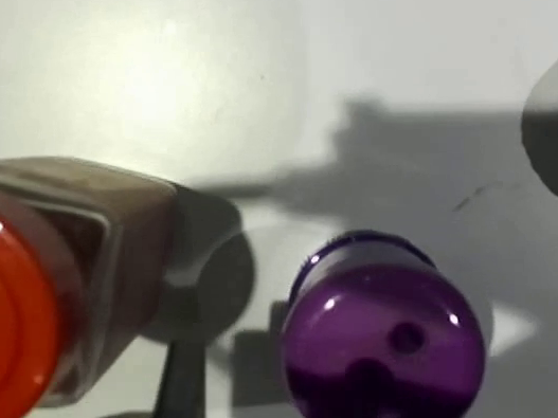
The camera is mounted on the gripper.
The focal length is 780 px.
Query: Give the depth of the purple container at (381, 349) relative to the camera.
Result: I'd say 0.168 meters.
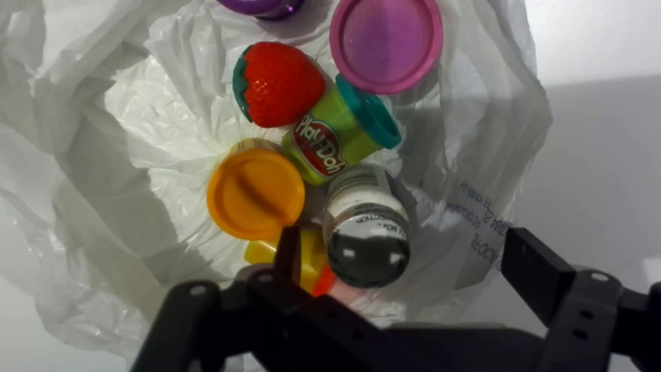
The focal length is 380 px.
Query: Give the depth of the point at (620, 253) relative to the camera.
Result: I'd say 0.266 meters.
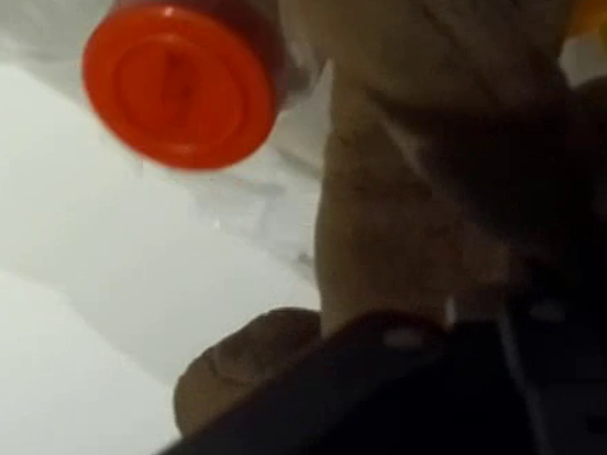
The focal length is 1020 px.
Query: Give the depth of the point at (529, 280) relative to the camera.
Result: I'd say 0.136 meters.
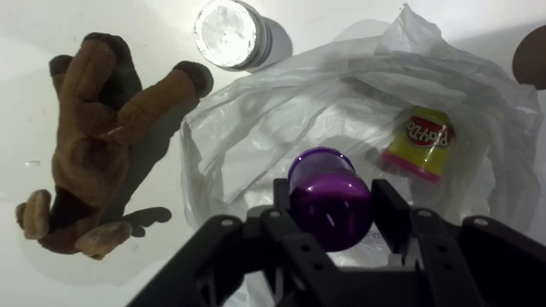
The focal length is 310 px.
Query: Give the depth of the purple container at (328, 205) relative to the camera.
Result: I'd say 0.156 meters.
